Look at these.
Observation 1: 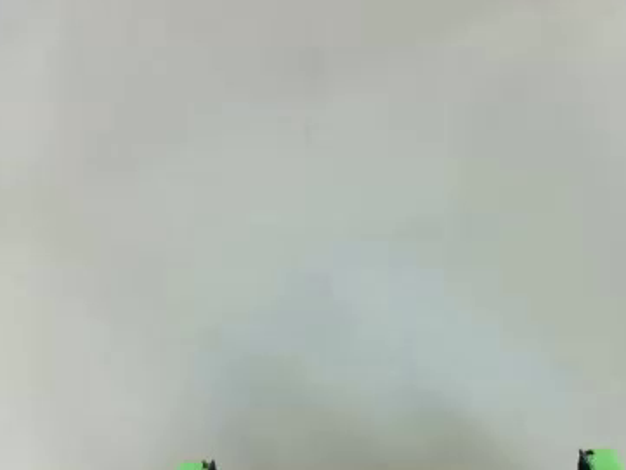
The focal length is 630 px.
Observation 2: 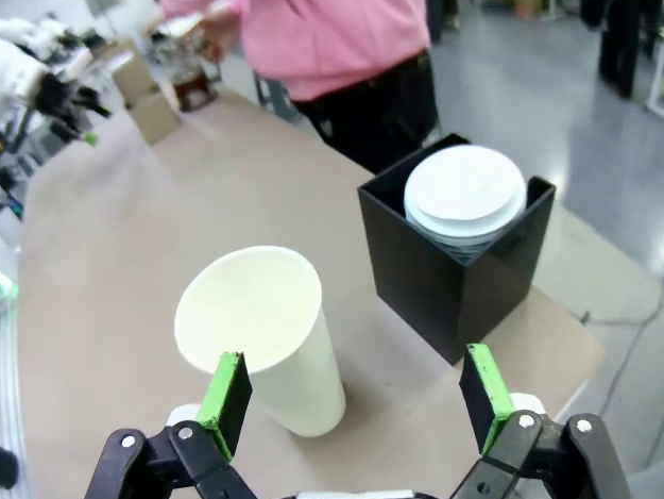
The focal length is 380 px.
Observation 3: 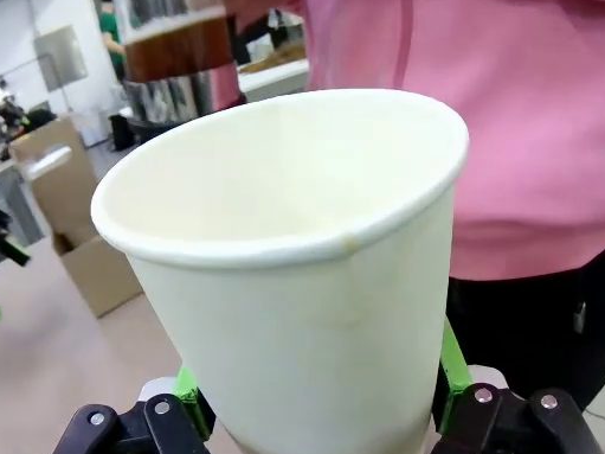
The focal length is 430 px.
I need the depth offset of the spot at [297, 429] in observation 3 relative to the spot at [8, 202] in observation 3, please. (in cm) -165.7
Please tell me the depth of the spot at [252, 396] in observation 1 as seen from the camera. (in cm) 24.2
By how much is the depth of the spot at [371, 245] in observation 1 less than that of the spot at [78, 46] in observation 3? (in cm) 483.5
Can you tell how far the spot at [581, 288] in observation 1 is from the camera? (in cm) 25.6
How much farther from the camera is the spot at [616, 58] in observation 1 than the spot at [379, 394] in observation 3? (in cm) 20.0
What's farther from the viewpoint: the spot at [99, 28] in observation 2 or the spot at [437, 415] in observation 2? spot at [99, 28] in observation 2
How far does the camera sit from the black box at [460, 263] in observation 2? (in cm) 22.6
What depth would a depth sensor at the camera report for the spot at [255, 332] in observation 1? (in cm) 24.7
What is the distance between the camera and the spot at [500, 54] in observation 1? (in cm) 27.8
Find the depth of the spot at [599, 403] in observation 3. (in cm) 98.5
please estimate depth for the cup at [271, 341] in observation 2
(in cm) 26.8
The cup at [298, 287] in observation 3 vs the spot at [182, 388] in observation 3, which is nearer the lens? cup at [298, 287] in observation 3
